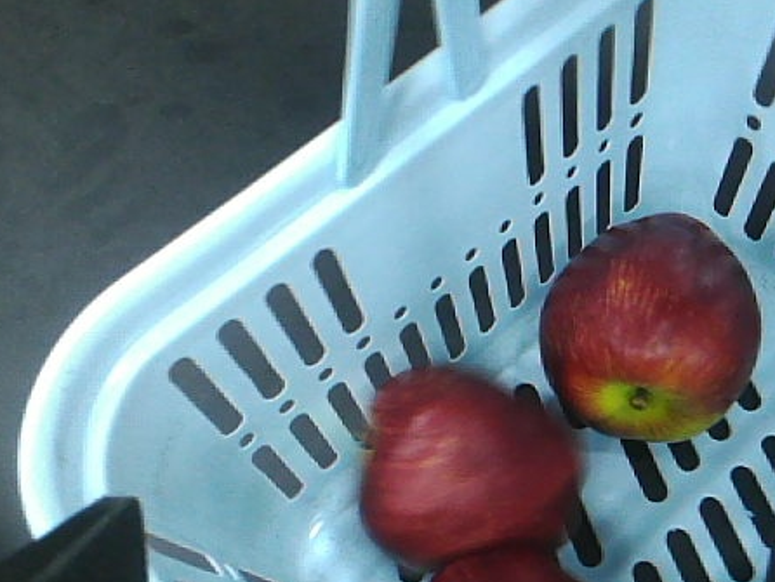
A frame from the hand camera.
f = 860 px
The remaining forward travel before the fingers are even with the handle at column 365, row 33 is 90 mm.
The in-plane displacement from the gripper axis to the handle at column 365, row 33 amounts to 19 mm to the left and 66 mm up.
